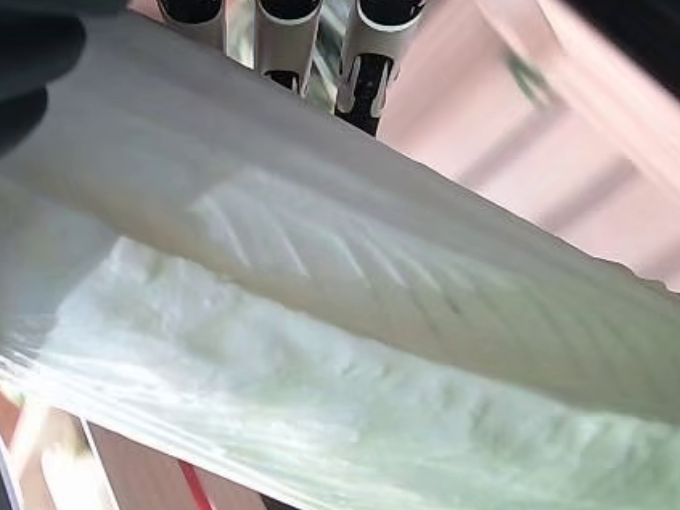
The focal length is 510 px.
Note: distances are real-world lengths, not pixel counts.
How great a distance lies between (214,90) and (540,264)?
0.075 metres

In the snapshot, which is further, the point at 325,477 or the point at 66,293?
the point at 325,477

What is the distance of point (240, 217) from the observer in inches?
3.36

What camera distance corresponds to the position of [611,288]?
0.403ft

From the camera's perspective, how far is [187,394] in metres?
0.089

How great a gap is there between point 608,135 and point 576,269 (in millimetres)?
404

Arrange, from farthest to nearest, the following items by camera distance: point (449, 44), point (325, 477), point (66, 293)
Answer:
point (449, 44)
point (325, 477)
point (66, 293)

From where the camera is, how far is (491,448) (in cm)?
10.1

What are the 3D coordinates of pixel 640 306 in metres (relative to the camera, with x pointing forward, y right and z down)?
(0.125, 0.063, 0.011)

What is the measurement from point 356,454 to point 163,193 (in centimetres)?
5.9

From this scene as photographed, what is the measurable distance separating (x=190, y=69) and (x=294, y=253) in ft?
0.128

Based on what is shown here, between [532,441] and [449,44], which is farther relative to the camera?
[449,44]

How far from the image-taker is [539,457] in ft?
0.341

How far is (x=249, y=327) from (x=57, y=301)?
3.2 centimetres

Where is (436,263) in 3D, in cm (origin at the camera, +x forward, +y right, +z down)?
(10.1, 1.8, 0.1)

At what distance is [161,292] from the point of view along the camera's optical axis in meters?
0.080

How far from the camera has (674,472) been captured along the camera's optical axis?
11.4 centimetres

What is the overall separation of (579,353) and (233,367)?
0.067 m

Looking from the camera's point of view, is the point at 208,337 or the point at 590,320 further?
the point at 590,320

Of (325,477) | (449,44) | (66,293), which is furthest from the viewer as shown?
(449,44)

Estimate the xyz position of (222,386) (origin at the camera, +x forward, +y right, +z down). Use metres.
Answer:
(0.088, -0.021, 0.023)

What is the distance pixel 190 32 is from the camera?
0.119 metres

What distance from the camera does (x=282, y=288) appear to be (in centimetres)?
8.6
